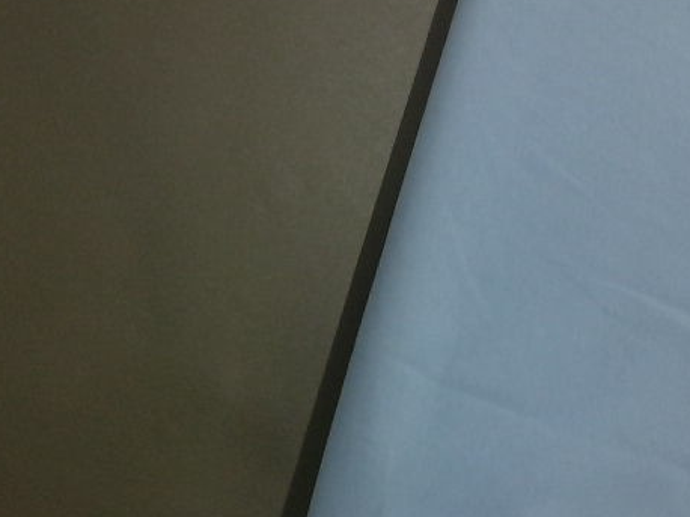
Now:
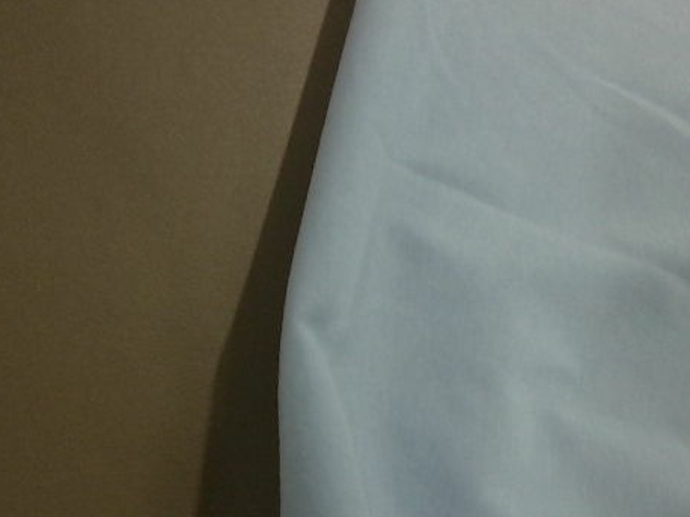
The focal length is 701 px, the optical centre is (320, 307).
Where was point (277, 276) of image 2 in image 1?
[315, 496]
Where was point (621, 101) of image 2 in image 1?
[630, 303]
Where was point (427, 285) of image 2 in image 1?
[450, 494]
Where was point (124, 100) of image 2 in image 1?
[183, 341]
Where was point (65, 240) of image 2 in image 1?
[126, 477]
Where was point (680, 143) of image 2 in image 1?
[684, 338]
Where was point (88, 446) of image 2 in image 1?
out of view
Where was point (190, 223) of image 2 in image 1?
[238, 452]
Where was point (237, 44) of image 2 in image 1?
[285, 280]
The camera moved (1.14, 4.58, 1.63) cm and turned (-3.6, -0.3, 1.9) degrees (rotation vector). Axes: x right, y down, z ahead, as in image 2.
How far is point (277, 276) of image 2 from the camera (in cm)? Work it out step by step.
In image 1: (315, 496)
Lens distortion: small
Corrected for the turn = (315, 496) rotated by (3.6, 0.3, -1.9) degrees = (324, 449)
Disparity in y = 449 - 276 = 173 px
Pixels from centre = 449 - 307 = 142 px
Depth = (focal length * move down - pixels from centre * move ahead) / disparity = (701 * 4.58 - 142 * 1.63) / 173 = (3210.58 - 231.46) / 173 = 2979.12 / 173 = 17.2 cm
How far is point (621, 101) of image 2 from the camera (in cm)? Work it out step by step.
In image 1: (630, 303)
Lens distortion: small
Corrected for the turn = (630, 303) rotated by (3.6, 0.3, -1.9) degrees = (634, 248)
Disparity in y = 248 - 101 = 147 px
Pixels from centre = 248 - 307 = -59 px
Depth = (focal length * move down - pixels from centre * move ahead) / disparity = (701 * 4.58 - (-59) * 1.63) / 147 = (3210.58 - (-96.17)) / 147 = 3306.75 / 147 = 22.5 cm
